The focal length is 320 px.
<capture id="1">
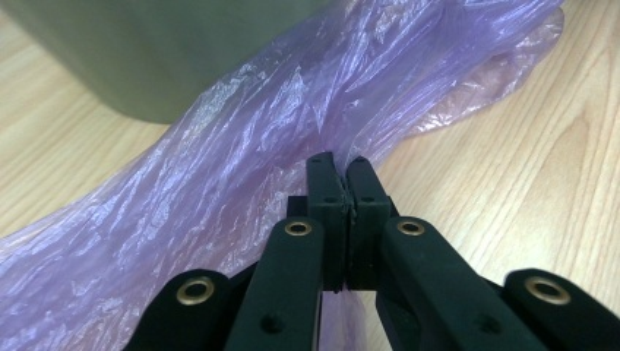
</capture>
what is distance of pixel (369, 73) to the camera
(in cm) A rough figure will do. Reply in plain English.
15 cm.
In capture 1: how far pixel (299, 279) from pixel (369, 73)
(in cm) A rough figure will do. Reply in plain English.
Approximately 12 cm.
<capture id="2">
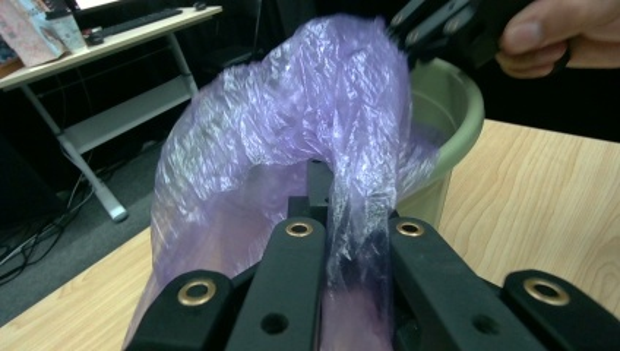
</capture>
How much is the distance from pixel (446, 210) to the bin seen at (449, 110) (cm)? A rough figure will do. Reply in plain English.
Close to 19 cm.
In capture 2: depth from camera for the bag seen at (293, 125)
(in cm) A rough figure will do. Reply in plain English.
Around 15 cm.
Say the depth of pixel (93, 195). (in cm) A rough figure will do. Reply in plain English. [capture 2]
Roughly 173 cm.
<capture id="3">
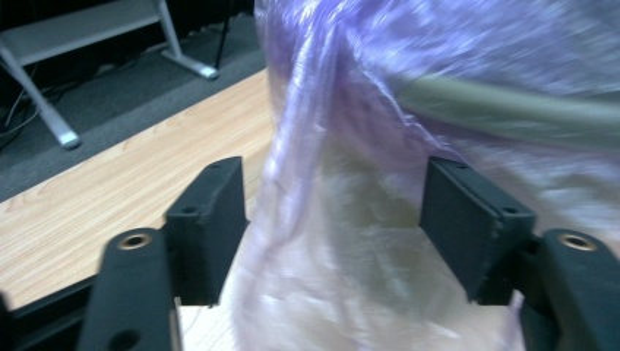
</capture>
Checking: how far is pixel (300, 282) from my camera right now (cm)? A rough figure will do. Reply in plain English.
Depth: 25 cm.
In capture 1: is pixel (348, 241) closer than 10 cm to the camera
Yes
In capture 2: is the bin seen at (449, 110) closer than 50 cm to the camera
Yes
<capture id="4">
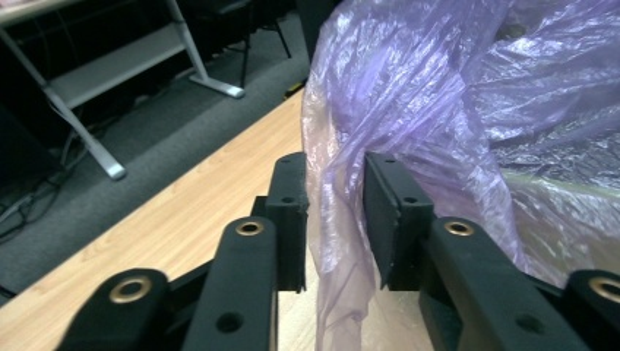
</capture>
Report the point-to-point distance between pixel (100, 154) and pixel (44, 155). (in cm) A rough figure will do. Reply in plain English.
25 cm or so.
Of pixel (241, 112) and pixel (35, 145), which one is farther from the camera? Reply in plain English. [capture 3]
I think pixel (35, 145).
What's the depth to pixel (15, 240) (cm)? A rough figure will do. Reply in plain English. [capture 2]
Maybe 153 cm.
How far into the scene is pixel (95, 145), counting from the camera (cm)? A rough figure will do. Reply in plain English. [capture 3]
About 138 cm.
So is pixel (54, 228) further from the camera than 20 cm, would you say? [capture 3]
Yes
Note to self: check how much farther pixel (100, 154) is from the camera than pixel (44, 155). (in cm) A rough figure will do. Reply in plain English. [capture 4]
It's 24 cm deeper.
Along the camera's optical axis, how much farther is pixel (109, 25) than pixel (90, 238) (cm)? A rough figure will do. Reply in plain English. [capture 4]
Just about 37 cm.
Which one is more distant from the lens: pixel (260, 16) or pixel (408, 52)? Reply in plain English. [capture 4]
Pixel (260, 16), by depth.
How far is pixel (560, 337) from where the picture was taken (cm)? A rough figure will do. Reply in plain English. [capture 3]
Looks like 6 cm.
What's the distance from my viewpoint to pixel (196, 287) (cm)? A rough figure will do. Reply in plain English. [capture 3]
Around 8 cm.
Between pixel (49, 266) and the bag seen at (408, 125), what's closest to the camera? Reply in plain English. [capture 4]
That would be the bag seen at (408, 125).
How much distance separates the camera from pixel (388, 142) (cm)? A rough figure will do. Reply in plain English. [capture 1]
That's 13 cm.
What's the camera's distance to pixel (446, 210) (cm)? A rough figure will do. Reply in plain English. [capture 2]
I'd estimate 38 cm.
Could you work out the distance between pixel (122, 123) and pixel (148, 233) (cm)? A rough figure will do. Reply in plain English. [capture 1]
It comes to 8 cm.
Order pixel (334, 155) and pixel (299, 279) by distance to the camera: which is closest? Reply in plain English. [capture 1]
Pixel (299, 279) is closer.
